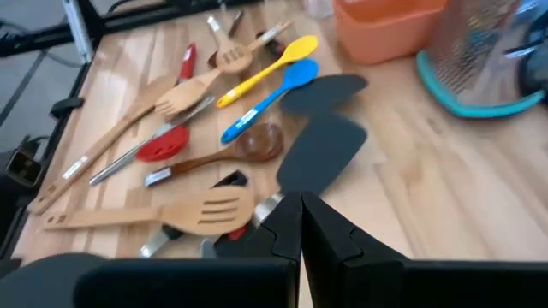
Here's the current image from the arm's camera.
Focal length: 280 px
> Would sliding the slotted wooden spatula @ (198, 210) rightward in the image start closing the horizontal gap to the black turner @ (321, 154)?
Yes.
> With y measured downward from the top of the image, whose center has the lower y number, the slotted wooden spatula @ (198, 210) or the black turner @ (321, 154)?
The black turner.
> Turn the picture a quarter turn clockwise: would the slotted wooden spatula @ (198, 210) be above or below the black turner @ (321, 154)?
Above.
